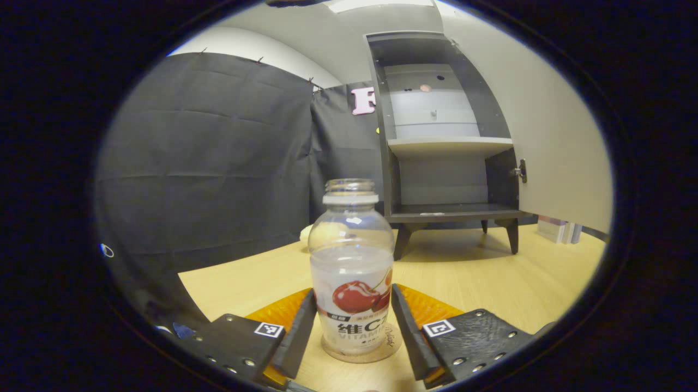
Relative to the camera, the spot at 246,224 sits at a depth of 80.1 cm.
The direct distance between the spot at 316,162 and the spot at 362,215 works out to 108.6 cm.
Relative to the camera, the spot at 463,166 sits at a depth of 56.3 cm.
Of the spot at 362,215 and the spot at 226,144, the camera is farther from the spot at 226,144.
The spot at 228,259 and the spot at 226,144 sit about 68.4 cm from each other.
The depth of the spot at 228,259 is 69.4 cm.
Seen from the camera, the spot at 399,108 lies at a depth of 65.1 cm.
